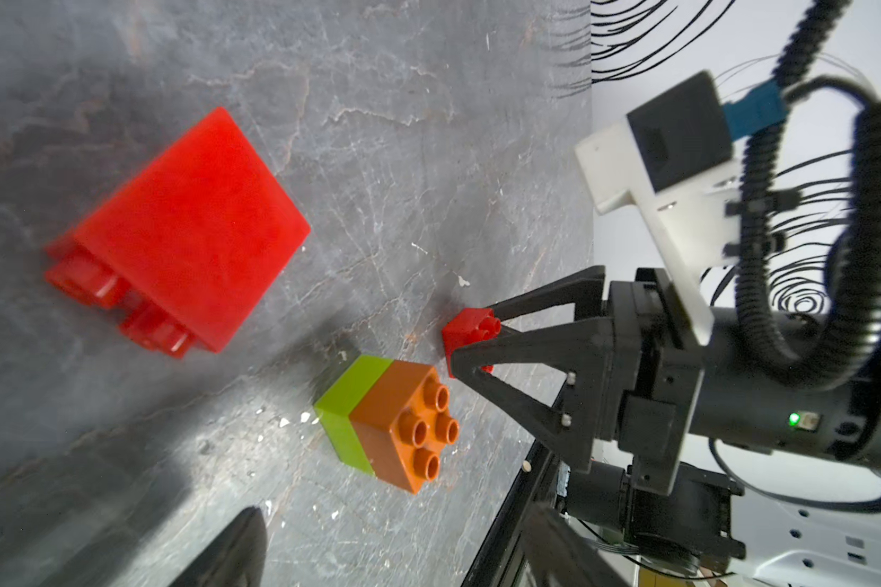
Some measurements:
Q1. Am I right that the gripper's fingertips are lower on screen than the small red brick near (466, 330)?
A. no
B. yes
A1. B.

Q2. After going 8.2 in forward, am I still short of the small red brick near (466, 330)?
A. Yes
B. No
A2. B.

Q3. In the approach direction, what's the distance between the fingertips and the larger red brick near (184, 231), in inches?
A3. 0.3 in

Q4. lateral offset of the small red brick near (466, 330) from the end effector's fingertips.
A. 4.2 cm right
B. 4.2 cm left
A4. A.

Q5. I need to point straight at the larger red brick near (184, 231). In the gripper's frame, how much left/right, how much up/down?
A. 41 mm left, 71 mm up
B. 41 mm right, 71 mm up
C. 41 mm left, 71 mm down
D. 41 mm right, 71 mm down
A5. A.

